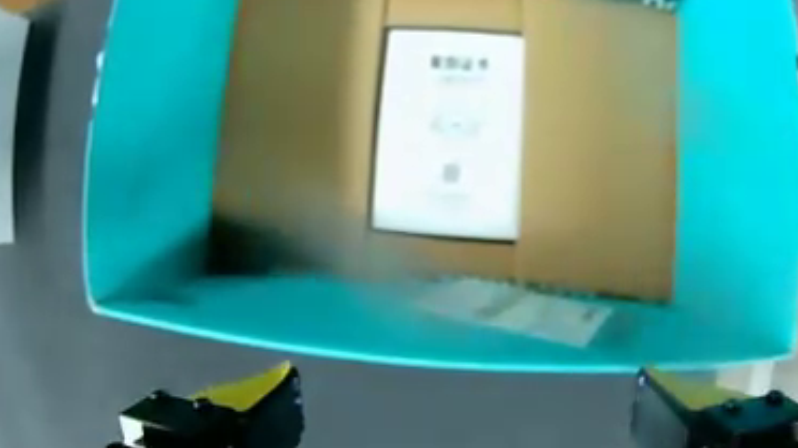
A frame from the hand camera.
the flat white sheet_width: 11cm.
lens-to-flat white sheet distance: 34cm.
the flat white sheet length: 16cm.
